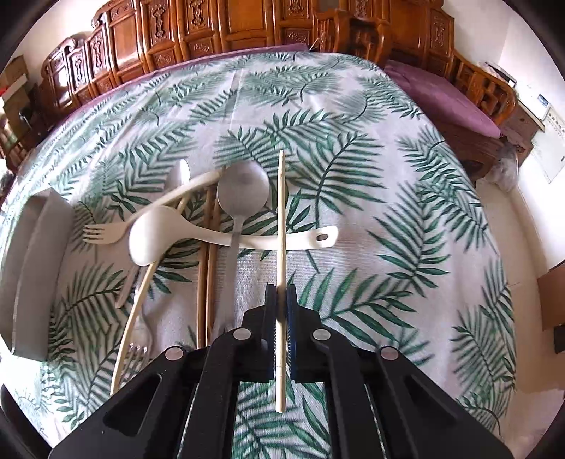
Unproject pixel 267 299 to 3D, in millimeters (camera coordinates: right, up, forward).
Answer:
(-7, -31, 105)

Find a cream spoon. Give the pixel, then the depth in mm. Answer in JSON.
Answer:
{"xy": [152, 240], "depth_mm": 139}

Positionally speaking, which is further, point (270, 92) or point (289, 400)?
point (270, 92)

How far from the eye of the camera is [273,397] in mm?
110

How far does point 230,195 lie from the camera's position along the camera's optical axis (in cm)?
17.0

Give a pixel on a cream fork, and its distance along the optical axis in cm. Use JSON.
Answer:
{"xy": [102, 235], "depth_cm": 16.4}

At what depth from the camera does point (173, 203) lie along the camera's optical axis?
0.173 metres

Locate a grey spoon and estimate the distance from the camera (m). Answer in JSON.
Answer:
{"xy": [243, 191], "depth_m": 0.172}

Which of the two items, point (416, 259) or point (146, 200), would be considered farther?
point (146, 200)

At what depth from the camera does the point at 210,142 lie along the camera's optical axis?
217 mm

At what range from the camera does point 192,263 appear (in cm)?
15.3

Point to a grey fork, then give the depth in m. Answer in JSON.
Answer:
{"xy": [141, 339], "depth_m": 0.125}

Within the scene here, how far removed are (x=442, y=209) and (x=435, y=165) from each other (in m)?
0.069

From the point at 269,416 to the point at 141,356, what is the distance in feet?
0.330

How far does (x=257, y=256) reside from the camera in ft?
0.507

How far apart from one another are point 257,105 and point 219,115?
0.052 m

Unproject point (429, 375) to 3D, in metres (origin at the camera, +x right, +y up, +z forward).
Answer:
(0.108, -0.099, 0.106)

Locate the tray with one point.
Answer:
(32, 265)

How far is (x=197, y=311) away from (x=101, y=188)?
212 mm

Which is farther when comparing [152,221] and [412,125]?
[412,125]

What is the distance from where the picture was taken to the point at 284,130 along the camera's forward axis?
22.0 cm

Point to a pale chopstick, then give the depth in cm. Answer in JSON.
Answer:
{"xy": [281, 219], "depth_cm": 15.4}

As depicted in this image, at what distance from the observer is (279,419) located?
10.2 centimetres
